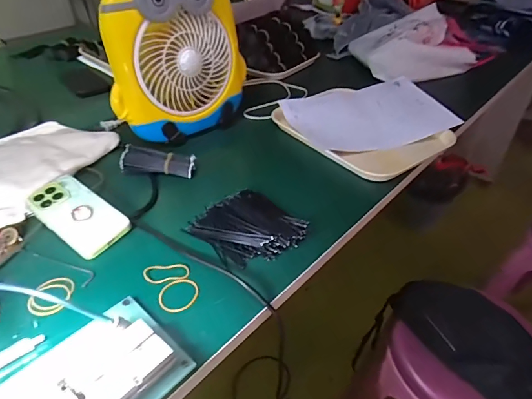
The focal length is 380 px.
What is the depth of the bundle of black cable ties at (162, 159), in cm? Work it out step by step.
Opposite edges: (120, 156), (195, 166)
Real size across the view ≈ 12.5 cm
Size in the image = √((195 - 120)² + (166 - 156)²) = 76 px
Distance = focal length × real size / size in the image = 380 × 12.5 / 76 = 62.5 cm
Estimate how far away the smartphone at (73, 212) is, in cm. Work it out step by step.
Opposite edges: (43, 185), (112, 245)
Real size across the view ≈ 12.6 cm
Size in the image = √((112 - 43)² + (245 - 185)²) = 91 px
Distance = focal length × real size / size in the image = 380 × 12.6 / 91 = 52.6 cm
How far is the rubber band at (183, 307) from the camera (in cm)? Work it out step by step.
Opposite edges: (158, 296), (198, 296)
Real size across the view ≈ 4.7 cm
Size in the image = 198 - 158 = 40 px
Distance = focal length × real size / size in the image = 380 × 4.7 / 40 = 44.6 cm
